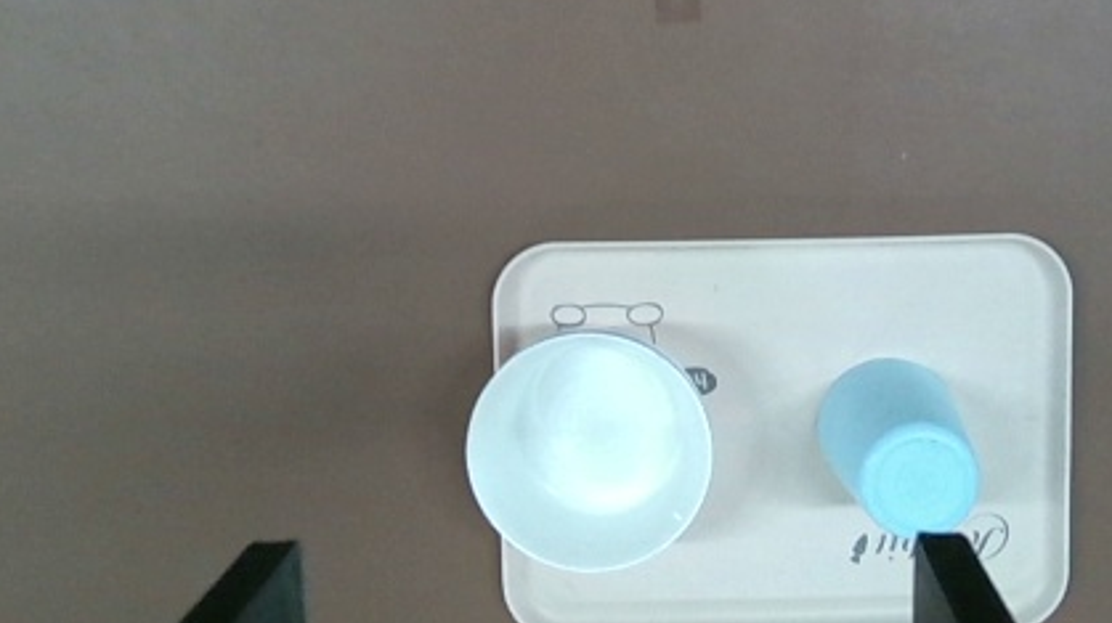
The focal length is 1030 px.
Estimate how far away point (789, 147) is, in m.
0.55
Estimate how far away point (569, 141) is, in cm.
54.4
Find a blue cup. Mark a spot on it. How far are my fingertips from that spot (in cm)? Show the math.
Where the fingertips would meet: pixel (615, 556), depth ≈ 16.4 cm
Blue cup: pixel (893, 436), depth ≈ 47.1 cm
Forward = object depth - fingertip depth = 47.1 - 16.4 = 30.7 cm
Right of the fingertips ≈ 10.8 cm
Down from the fingertips ≈ 6.1 cm
Distance = √(forward² + right² + down²) = √(30.7² + 10.8² + 6.1²) = 33.1 cm
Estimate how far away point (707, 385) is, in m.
0.55
